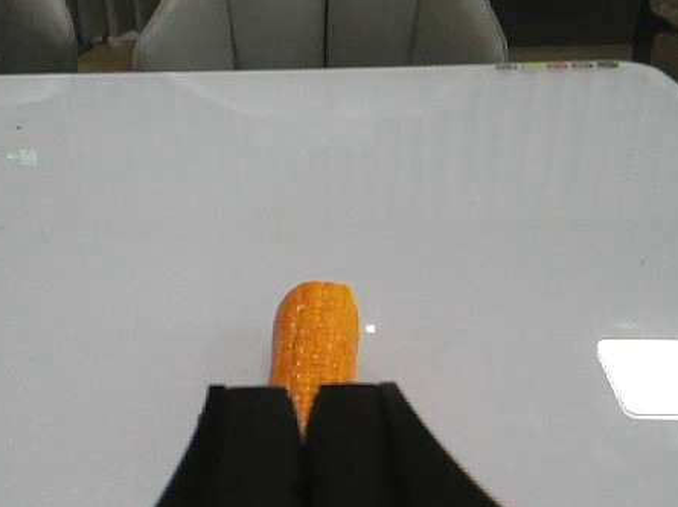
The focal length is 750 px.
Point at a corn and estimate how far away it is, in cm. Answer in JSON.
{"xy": [316, 325], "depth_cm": 35.6}
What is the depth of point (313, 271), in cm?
48.6
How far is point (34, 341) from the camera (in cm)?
42.8
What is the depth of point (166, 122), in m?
0.744
